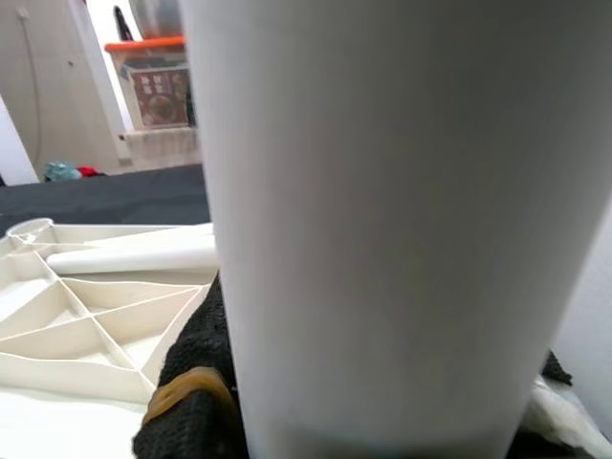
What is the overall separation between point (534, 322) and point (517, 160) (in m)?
0.027

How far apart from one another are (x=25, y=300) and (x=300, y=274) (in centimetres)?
44.1

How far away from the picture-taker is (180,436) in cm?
6.1

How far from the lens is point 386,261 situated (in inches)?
1.90

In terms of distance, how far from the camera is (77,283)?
1.202 feet

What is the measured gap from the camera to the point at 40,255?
44.1 centimetres

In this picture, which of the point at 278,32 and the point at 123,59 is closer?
the point at 278,32

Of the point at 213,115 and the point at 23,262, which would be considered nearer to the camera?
the point at 213,115

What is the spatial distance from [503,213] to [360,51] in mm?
25

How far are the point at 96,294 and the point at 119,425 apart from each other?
0.517ft

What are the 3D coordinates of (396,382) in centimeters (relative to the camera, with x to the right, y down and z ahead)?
(1.3, 2.3, 5.6)

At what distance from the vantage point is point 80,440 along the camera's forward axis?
0.760 feet

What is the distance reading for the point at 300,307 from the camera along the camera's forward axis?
0.054 m

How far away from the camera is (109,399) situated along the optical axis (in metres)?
0.260

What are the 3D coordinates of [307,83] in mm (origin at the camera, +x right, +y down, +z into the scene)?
(0, -15, 42)

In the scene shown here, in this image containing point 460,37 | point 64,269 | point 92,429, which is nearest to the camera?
point 460,37

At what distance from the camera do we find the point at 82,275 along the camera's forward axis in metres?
0.415

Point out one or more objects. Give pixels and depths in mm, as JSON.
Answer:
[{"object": "leg", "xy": [382, 220], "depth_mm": 46}]
